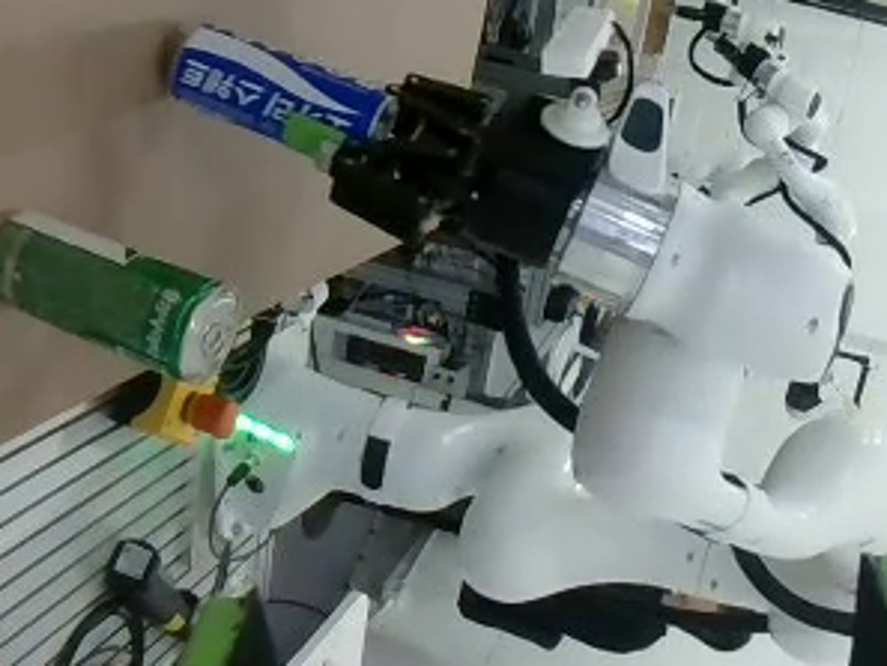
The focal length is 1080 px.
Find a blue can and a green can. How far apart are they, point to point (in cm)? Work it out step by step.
Blue can: pixel (267, 91), depth ≈ 62.9 cm
Green can: pixel (132, 306), depth ≈ 49.7 cm
Difference in the image plane ≈ 13.4 cm
Depth difference = 62.9 - 49.7 = 13.2 cm
Straight-line distance = √(difference in the image plane² + depth difference²) = √(13.4² + 13.2²) = 18.8 cm
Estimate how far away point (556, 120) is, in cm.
60.4
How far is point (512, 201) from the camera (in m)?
0.610
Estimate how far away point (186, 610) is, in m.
1.106
